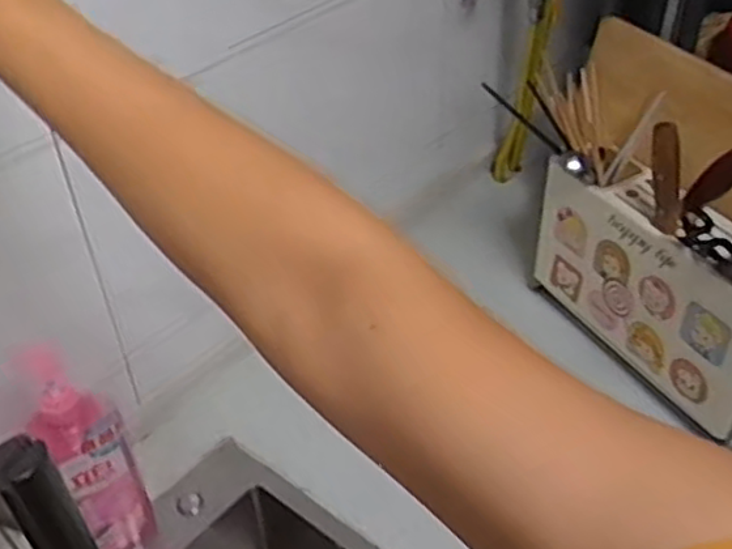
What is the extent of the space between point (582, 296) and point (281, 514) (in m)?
0.456

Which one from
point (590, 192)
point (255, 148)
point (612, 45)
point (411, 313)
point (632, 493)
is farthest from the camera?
point (612, 45)

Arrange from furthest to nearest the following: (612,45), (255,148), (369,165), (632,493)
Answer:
1. (369,165)
2. (612,45)
3. (255,148)
4. (632,493)

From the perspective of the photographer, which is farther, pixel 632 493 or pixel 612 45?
pixel 612 45

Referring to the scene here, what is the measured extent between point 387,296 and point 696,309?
0.646m

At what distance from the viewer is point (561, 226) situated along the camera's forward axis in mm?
1035

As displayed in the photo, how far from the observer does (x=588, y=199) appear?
0.966 m

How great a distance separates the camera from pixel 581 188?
969 millimetres

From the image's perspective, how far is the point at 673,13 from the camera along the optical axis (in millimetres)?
997

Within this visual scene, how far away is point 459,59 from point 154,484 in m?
0.725

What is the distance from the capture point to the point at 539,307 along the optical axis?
114.2cm

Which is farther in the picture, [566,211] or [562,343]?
[562,343]

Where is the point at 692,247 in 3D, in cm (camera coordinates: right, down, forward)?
(34.1, -2.8, 85.2)

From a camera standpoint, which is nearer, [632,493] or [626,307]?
[632,493]

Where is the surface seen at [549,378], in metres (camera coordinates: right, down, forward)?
(0.068, 0.039, 0.305)

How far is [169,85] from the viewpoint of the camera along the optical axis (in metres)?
0.384

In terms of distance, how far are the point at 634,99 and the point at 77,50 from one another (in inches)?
32.28

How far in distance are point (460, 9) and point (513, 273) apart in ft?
1.252

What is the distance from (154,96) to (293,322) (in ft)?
0.403

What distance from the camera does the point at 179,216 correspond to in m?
0.369

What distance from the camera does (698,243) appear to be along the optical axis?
84.8 cm

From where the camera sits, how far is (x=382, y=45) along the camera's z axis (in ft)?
3.861

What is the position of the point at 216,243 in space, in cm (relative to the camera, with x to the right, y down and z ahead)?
(-6.4, -1.3, 36.1)
